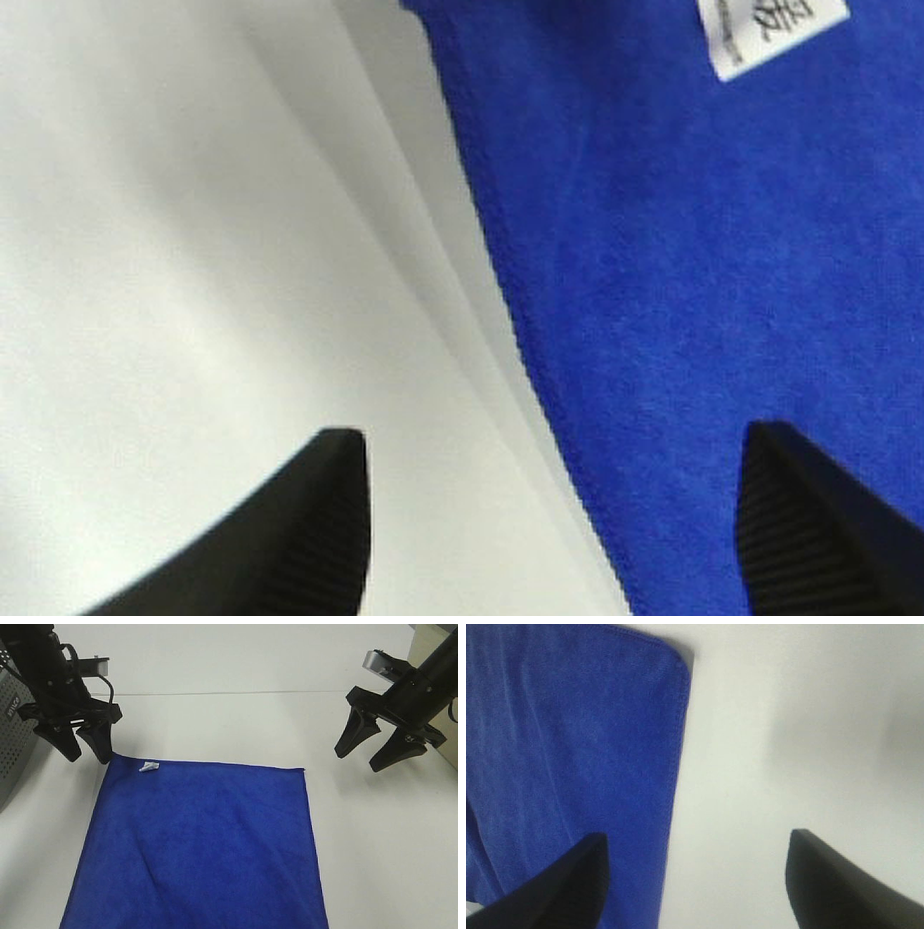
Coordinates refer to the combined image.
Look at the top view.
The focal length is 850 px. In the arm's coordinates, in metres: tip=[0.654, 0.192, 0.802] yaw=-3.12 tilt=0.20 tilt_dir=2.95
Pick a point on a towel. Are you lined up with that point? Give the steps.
Towel: at (833, 318)
Going straight down, the gripper lands at: (484, 283)
Offset right in the picture ≈ 0.083 m
Offset up in the picture ≈ -0.014 m
Picture right, in the arm's axes = (cos(yaw), sin(yaw)) = (cos(-3.12), sin(-3.12)) = (-1.000, -0.022)
Picture up, in the arm's axes = (-sin(yaw), cos(yaw)) = (0.022, -1.000)
Move = offset right × picture right + offset up × picture up = 0.083 × (-1.000, -0.022) + (-0.014) × (0.022, -1.000) = (-0.083, 0.012) m
Goal = tip + move = (0.654, 0.192) + (-0.083, 0.012) = (0.571, 0.204) m
Distance to move = √((-0.083)² + 0.012²) = 0.084 m
Lined up (within 0.02 m)? 0.084 ≥ 0.02, so no
